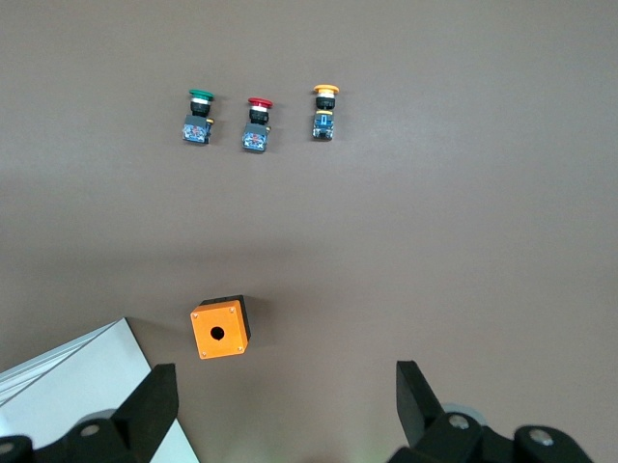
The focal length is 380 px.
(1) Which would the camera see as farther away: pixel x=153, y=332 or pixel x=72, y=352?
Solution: Pixel x=153, y=332
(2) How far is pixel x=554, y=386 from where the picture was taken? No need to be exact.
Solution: Roughly 26 inches
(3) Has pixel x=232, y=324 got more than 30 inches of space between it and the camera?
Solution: No
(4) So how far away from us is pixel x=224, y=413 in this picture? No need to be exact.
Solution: Roughly 26 inches
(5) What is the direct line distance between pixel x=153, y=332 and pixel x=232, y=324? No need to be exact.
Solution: Roughly 7 inches
